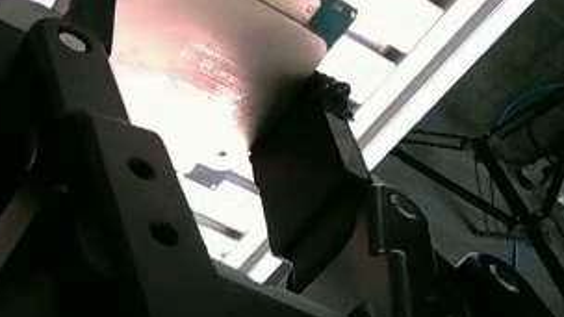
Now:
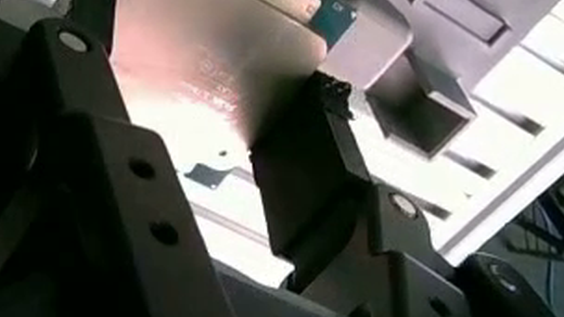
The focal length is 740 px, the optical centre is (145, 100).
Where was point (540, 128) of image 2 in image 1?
[403, 56]
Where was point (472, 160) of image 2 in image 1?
hidden
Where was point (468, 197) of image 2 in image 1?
hidden
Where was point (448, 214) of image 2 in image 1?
hidden
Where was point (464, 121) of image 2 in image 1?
hidden
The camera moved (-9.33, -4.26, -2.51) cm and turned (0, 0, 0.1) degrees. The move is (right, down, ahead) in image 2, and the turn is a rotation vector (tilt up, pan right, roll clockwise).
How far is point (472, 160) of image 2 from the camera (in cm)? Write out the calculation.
In image 1: hidden, so can't triangulate
Depth ≈ 45.9 cm
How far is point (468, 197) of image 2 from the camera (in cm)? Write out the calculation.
In image 1: hidden, so can't triangulate
Depth ≈ 47.4 cm
